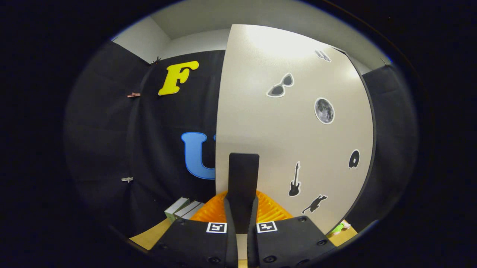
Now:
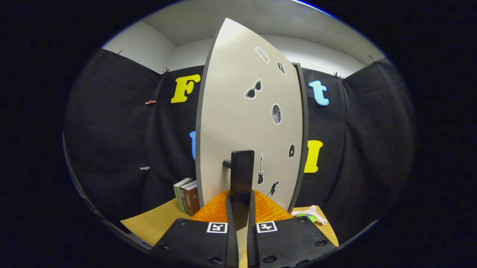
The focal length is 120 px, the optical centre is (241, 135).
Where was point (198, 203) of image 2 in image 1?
hidden
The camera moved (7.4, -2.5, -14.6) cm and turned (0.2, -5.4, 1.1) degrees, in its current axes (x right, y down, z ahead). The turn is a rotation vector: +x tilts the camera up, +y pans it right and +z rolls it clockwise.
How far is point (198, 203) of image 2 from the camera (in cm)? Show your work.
In image 1: hidden, so can't triangulate
Depth by eye ≈ 48.8 cm
